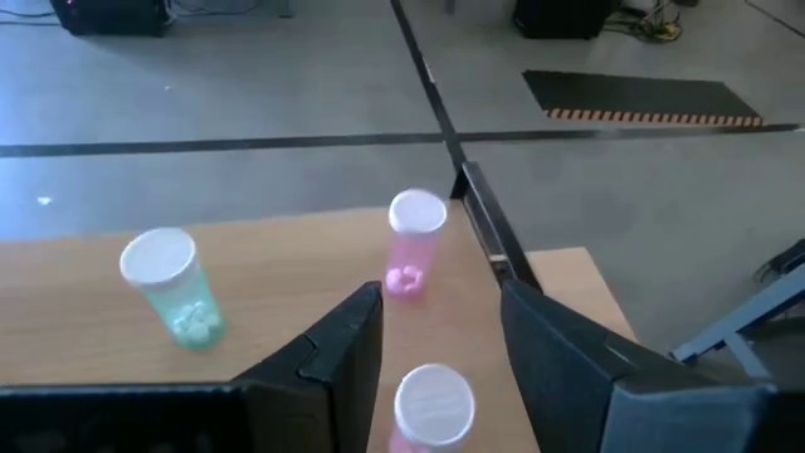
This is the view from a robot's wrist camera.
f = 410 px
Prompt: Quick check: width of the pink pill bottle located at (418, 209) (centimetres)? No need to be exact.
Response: 2 cm.

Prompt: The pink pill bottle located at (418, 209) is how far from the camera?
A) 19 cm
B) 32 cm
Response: A) 19 cm

